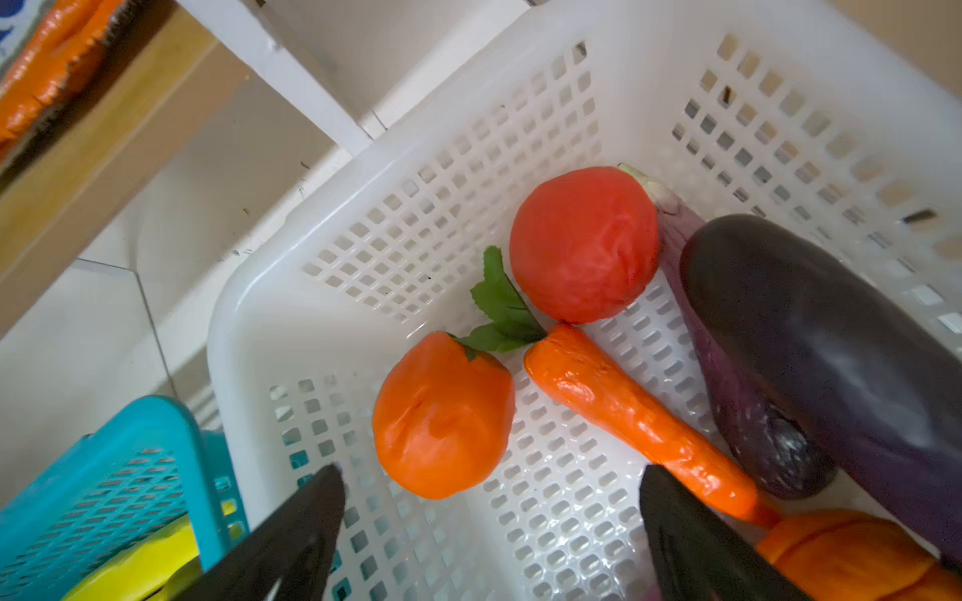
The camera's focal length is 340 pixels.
Facing the lens head-on, would the dark eggplant be off to your left or right?
left
Seen from the wrist camera, if the dark eggplant were carried over to a box held by the gripper, which way would the dark eggplant move, right or left?
left
Cutting away the image from the top down, is the red tomato at [582, 244] gone before the carrot?
yes
To list the carrot after the round orange at [442, 416] when naming things across the image from one edge to the other, which edge, left or right, do you begin at?
left
Does the carrot fail to be farther from the camera than the dark eggplant?
no
Does the dark eggplant fail to be nearer the camera than the carrot?
no
